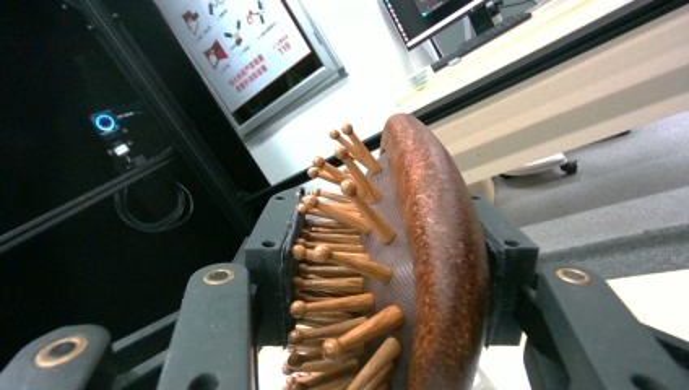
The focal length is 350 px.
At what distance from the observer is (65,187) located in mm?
1130

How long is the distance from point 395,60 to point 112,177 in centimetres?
114.4

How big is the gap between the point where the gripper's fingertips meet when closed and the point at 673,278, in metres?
0.340

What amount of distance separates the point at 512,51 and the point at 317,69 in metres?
0.665

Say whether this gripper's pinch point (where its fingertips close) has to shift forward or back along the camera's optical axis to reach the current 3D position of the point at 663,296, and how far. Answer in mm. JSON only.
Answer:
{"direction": "forward", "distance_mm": 181}

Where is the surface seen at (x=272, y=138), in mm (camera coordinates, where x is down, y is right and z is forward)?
(-247, -315, 1560)

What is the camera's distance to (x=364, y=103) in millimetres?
1314

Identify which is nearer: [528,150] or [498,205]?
[528,150]

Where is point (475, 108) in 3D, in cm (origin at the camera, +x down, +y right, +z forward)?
(-29.6, 44.9, 120.1)

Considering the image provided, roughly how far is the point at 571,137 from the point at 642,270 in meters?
0.444

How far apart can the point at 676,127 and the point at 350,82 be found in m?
1.385

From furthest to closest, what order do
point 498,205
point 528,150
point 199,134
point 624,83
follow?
point 498,205 → point 199,134 → point 528,150 → point 624,83

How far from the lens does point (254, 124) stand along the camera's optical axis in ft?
5.075

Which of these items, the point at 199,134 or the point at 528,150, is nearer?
the point at 528,150

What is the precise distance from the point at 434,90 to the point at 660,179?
90.3 cm

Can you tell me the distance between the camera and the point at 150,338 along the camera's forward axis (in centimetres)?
6.9

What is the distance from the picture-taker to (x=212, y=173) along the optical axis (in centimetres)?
138.9

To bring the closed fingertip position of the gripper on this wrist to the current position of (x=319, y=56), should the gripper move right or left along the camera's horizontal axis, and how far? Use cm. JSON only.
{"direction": "left", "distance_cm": 9.7}

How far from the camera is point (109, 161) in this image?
1.238m

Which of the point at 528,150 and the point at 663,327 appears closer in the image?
the point at 663,327

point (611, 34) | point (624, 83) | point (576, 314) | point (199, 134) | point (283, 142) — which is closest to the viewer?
point (576, 314)

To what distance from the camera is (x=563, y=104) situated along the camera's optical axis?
1.102 metres

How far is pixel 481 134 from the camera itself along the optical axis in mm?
1240

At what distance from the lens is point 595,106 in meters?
1.072

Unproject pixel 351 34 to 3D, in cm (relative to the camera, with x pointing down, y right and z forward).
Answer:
(-55.7, 2.9, 122.7)

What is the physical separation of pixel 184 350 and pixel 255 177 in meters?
1.395

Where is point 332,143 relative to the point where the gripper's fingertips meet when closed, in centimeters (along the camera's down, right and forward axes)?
(-21.5, -5.5, 133.5)
